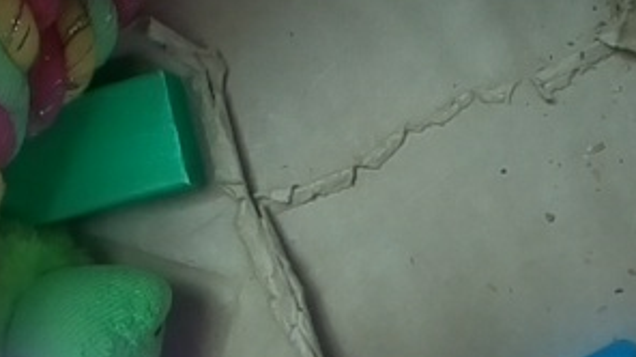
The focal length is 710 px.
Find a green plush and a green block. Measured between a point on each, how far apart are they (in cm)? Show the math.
Green plush: at (82, 319), depth ≈ 15.5 cm
Green block: at (121, 147), depth ≈ 17.4 cm
Offset across the image ≈ 3.8 cm
Depth offset = 17.4 - 15.5 = 1.9 cm
Straight-line distance = √(offset across the image² + depth offset²) = √(3.8² + 1.9²) = 4.2 cm
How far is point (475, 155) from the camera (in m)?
0.184
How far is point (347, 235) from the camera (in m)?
0.187
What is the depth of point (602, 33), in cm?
18.0
